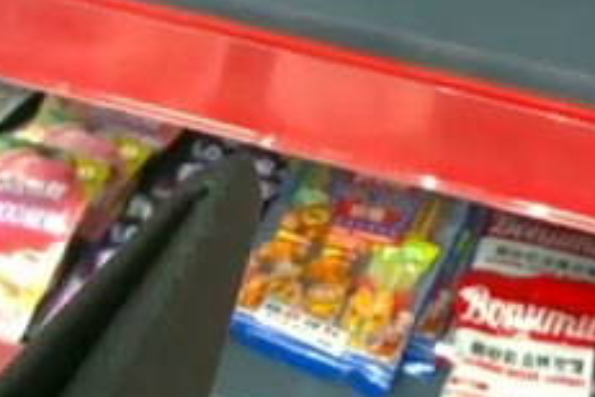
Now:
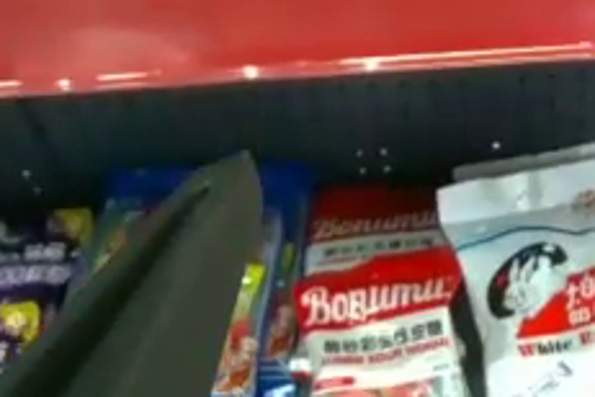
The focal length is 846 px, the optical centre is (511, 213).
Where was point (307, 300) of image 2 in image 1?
[468, 295]
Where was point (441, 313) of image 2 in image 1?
[587, 354]
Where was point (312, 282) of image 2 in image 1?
[477, 278]
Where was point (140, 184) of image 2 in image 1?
hidden
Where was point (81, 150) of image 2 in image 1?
hidden
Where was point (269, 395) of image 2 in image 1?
[409, 369]
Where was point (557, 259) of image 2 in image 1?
out of view
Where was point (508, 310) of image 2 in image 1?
out of view
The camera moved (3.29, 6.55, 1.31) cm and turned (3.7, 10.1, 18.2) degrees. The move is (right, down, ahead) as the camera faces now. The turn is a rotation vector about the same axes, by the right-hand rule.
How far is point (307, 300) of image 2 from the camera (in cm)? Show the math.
Same point in image 1: (468, 295)
Lens distortion: small
Corrected for the turn = (468, 295) rotated by (-3.7, -10.1, -18.2) degrees = (355, 386)
Parallax in y = 386 − 300 = 86 px
Pixels from centre = 386 − 213 = 173 px
Depth = (focal length × move down − pixels from centre × move ahead) / parallax = (846 × 6.55 − 173 × 1.31) / 86 = (5541.3 − 226.63) / 86 = 5314.67 / 86 = 61.8 cm
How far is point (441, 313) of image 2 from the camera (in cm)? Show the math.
Same point in image 1: (587, 354)
Lens distortion: small
Corrected for the turn = (587, 354) rotated by (-3.7, -10.1, -18.2) degrees = (489, 402)
Parallax in y = 402 − 313 = 89 px
Pixels from centre = 402 − 213 = 189 px
Depth = (focal length × move down − pixels from centre × move ahead) / parallax = (846 × 6.55 − 189 × 1.31) / 89 = (5541.3 − 247.59) / 89 = 5293.71 / 89 = 59.5 cm
